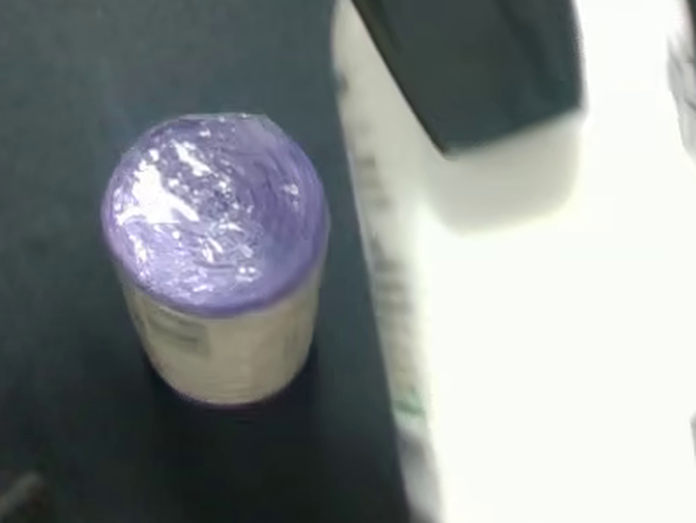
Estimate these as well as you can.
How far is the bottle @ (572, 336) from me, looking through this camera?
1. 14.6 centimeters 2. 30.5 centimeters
1
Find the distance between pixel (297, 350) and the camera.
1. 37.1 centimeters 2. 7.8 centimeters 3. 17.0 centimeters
1
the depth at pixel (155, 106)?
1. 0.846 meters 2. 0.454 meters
2
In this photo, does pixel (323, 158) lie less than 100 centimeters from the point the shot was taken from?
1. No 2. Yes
2
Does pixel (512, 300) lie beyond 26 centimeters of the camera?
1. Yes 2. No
2
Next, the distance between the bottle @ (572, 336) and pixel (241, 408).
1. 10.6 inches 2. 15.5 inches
1
